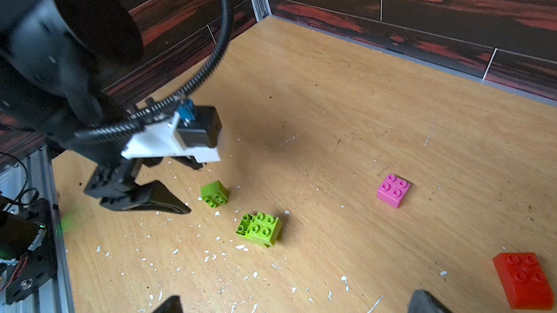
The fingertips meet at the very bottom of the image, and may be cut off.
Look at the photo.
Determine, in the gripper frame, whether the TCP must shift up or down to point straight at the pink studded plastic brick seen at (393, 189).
You'd move down.
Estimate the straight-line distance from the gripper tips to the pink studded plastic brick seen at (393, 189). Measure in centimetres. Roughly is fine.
About 26 centimetres.
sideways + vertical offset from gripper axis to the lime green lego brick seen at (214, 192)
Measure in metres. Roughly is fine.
To line the gripper up with the lime green lego brick seen at (214, 192) in its own frame, it should move 0.12 metres to the left and 0.11 metres down.
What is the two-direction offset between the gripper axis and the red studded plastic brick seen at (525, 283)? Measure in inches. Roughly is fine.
It's 9 inches to the right and 4 inches down in the gripper's frame.
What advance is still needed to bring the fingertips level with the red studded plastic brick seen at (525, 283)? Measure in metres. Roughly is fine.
It's 0.10 metres.
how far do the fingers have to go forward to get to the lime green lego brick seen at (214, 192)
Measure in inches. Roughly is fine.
Something like 10 inches.
